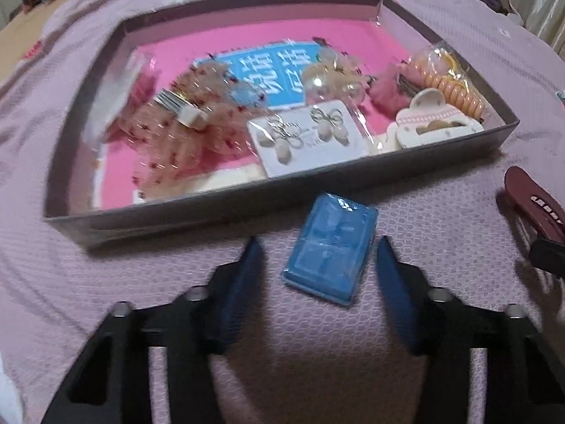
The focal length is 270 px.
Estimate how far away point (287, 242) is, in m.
0.129
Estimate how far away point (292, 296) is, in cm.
11.5
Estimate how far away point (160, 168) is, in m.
0.122
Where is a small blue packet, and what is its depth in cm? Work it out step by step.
Location: (330, 249)
Opposite edges: (315, 296), (349, 199)
Size in the image = sqrt((349 - 315)**2 + (296 - 199)**2) = 103 px
Actual size ~ 4.5 cm
Distance from the camera = focal length * actual size / size in the image = 270 * 4.5 / 103 = 11.8 cm
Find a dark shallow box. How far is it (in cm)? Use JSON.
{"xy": [274, 204], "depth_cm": 12.3}
